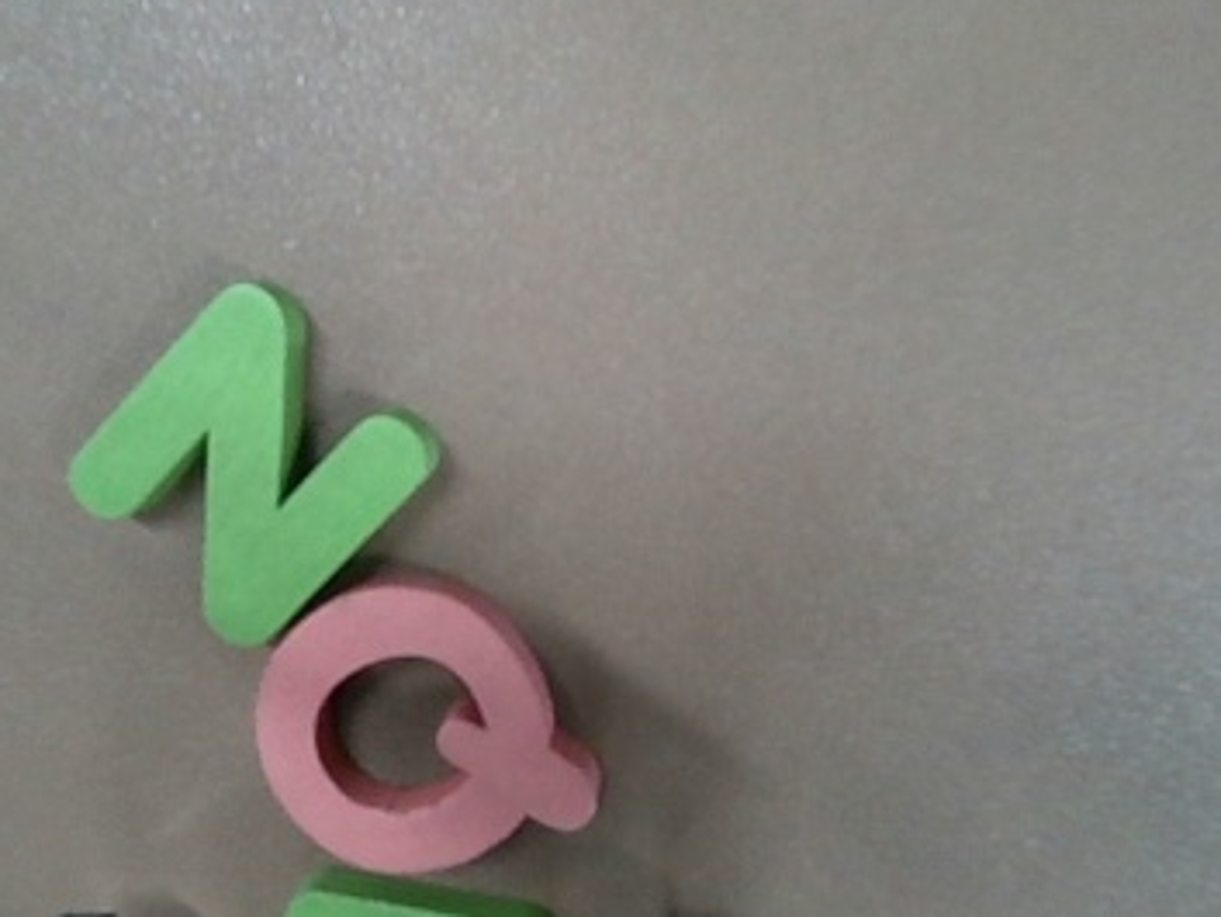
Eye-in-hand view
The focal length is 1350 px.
(1) What's the pink letter at x=520, y=766's width, in inches?
Solution: approx. 1.3in
(2) How far is the pink letter at x=520, y=766 from me, looking through this camera, in inches?
Solution: approx. 5.8in
